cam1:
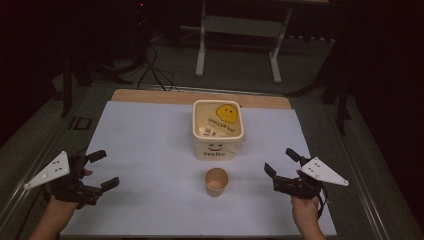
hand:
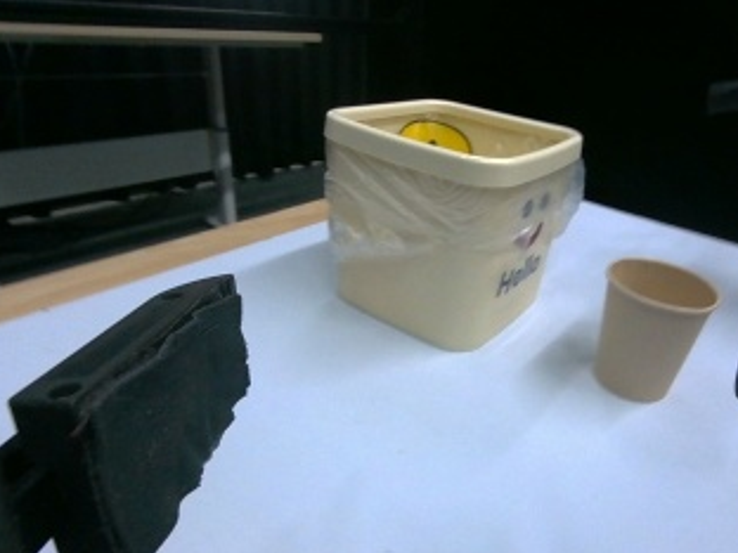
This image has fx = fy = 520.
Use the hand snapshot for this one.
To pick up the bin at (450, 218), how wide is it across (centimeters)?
18.1 cm.
